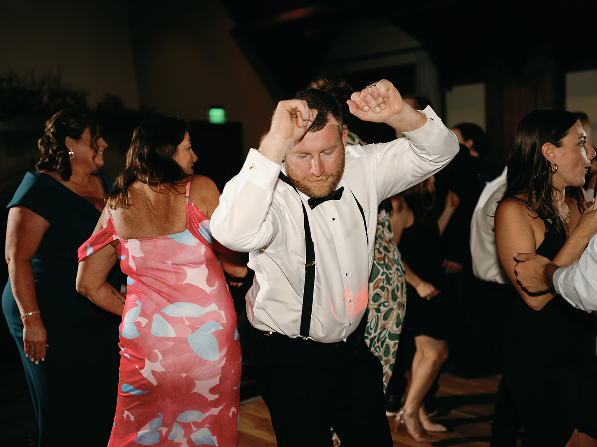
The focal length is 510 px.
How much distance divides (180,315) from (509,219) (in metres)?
1.19

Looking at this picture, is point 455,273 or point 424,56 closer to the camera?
point 455,273

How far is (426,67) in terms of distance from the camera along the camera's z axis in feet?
27.7

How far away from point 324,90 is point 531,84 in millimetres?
6329

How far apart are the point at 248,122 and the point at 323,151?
7.85m

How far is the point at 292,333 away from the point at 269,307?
0.36 feet

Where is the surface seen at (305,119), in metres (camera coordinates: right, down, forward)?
(0.02, -0.26, 1.29)

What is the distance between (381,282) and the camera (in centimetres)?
226

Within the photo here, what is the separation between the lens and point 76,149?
242cm

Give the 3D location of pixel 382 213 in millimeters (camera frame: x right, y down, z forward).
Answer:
(391, -47, 2346)

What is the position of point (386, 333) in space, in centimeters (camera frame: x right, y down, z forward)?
(40, 50, 231)

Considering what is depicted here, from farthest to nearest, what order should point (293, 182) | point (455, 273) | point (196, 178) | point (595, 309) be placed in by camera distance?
point (455, 273) → point (196, 178) → point (293, 182) → point (595, 309)

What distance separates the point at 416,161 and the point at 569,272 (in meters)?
0.57

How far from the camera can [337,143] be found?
1.49 meters

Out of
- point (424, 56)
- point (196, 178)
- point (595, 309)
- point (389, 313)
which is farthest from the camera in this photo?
point (424, 56)

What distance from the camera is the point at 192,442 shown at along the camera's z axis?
6.14 feet

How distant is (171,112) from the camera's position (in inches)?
309

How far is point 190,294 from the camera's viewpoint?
5.95ft

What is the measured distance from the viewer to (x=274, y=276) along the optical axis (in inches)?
60.7

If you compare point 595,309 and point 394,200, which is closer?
point 595,309

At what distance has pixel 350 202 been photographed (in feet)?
5.26

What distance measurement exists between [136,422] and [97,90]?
19.8 ft

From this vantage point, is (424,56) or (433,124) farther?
(424,56)
